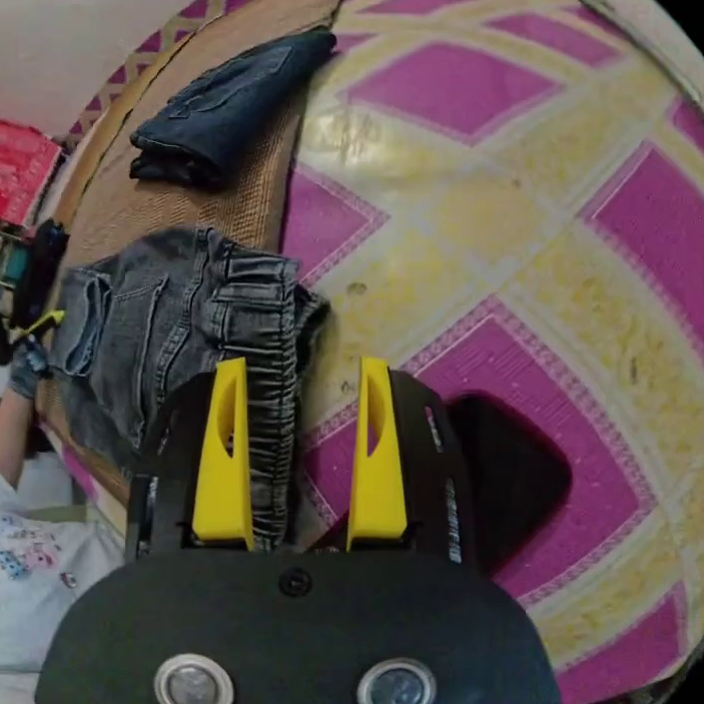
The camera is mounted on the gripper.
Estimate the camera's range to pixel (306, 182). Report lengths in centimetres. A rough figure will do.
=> 23 cm
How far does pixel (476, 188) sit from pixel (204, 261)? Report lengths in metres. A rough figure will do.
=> 0.21 m
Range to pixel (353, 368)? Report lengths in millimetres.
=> 191 mm
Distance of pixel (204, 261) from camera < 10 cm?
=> no
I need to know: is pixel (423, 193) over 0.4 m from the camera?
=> no
